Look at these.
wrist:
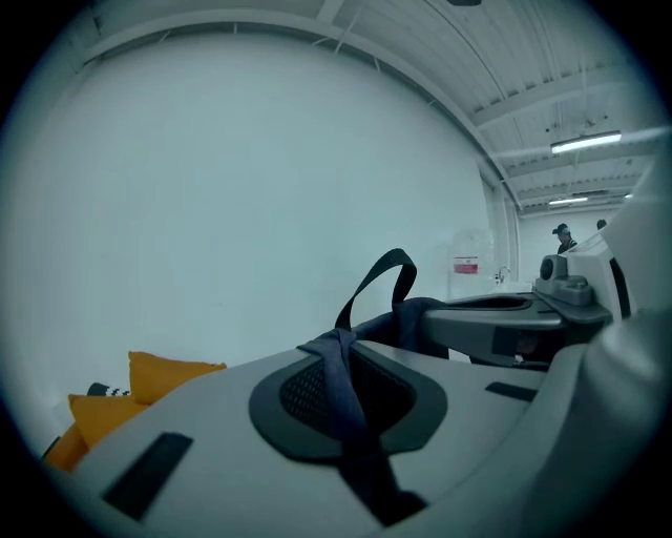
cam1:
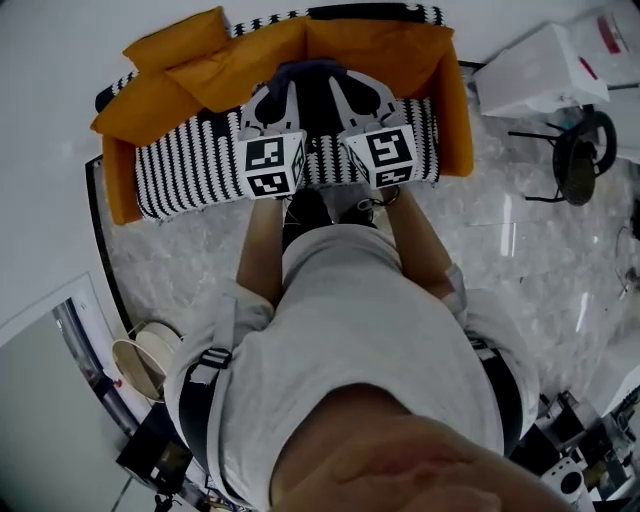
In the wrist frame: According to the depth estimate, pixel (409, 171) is 843 millimetres from the camera.
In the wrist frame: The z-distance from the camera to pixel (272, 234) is 530 millimetres.
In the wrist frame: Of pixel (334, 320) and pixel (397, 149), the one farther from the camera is pixel (397, 149).
